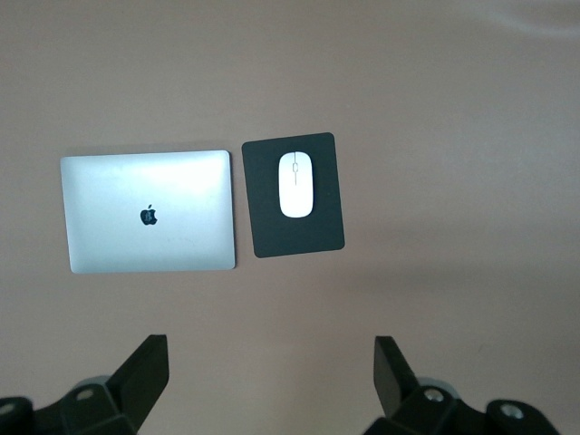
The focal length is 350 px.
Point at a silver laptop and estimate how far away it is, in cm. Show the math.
Position in the image: (143, 212)
Endpoints: (65, 216), (231, 209)
Size in the image = √((231 − 65)² + (216 − 209)²) = 166 px
Physical size ≈ 30.3 cm
Distance = focal length × physical size ÷ size in the image = 350 × 30.3 ÷ 166 = 63.9 cm
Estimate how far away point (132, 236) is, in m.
0.632
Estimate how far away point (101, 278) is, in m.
0.646
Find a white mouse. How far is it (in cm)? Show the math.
Position in the image: (294, 168)
Endpoints: (294, 152), (297, 217)
Size in the image = √((297 − 294)² + (217 − 152)²) = 65 px
Physical size ≈ 11.2 cm
Distance = focal length × physical size ÷ size in the image = 350 × 11.2 ÷ 65 = 60.3 cm
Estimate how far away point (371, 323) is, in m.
0.649
